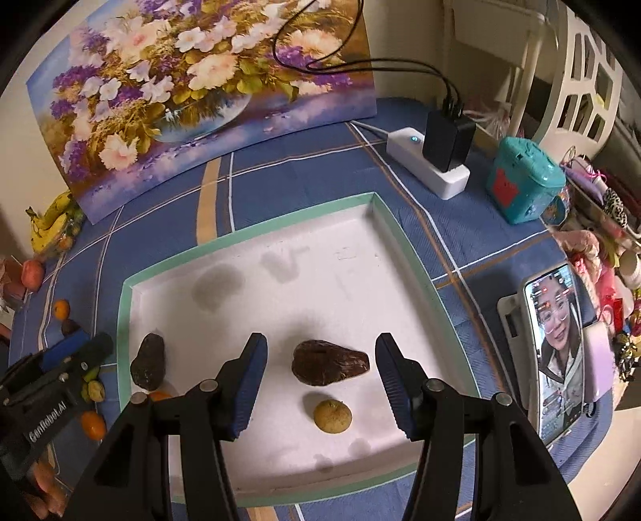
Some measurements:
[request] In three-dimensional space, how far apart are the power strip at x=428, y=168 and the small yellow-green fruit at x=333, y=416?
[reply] About 26.4 cm
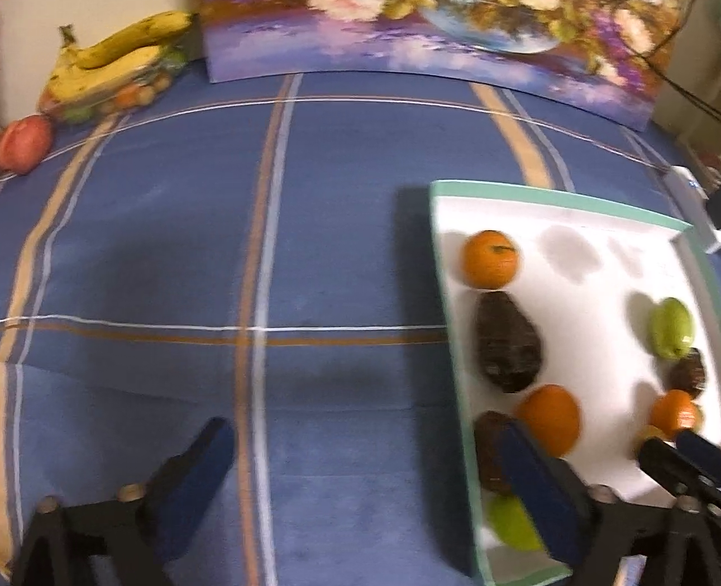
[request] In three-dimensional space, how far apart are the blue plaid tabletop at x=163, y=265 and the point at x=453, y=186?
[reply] About 19.1 cm
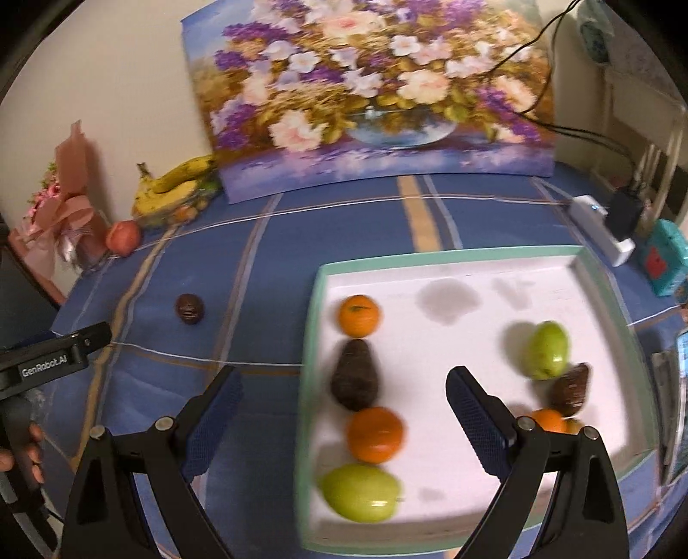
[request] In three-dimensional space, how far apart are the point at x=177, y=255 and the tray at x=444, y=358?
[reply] About 39.3 cm
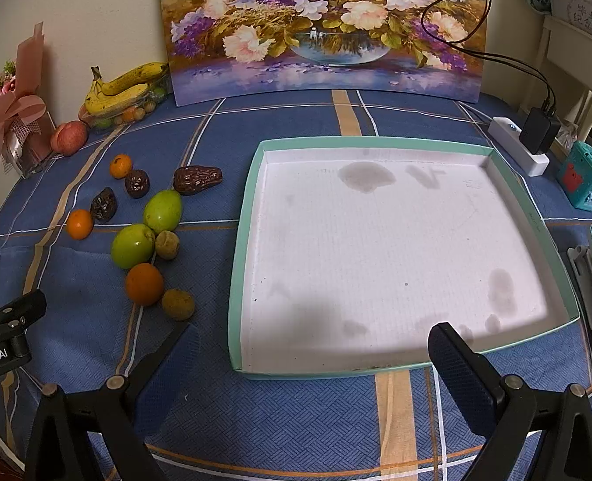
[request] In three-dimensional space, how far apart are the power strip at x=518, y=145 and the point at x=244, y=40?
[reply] About 46.4 cm
